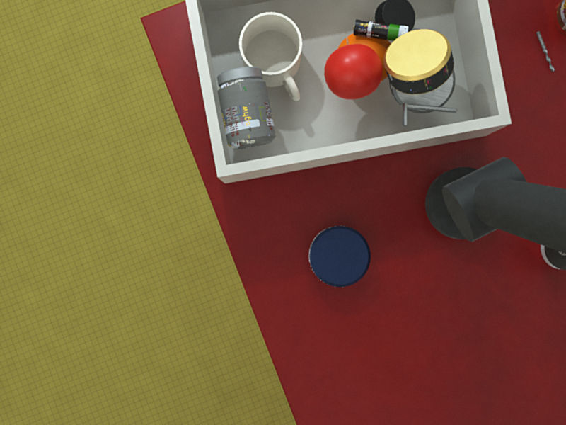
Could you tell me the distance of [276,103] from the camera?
1056 mm

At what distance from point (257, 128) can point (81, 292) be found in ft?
3.879

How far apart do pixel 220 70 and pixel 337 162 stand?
0.214 meters

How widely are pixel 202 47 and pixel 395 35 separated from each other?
251 millimetres

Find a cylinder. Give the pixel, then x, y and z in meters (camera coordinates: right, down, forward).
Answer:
(396, 13), at (0.152, -0.266, 0.990)

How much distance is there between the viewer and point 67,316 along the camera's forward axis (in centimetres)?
195.0

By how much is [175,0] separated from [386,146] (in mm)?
1218

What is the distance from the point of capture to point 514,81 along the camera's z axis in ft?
3.478

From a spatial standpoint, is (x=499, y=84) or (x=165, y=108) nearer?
(x=499, y=84)

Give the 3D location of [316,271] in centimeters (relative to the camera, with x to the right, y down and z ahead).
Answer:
(4.6, 8.2, 101.8)

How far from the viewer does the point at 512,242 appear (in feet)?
3.457

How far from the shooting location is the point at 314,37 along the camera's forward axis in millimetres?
1059

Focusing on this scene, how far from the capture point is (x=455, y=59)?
1058 mm

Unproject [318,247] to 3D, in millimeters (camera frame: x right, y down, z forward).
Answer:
(49, 48, 1019)

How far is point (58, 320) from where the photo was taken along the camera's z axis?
195.0 centimetres

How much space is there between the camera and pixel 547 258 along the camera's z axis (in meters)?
1.035

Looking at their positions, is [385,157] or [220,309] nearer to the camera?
[385,157]
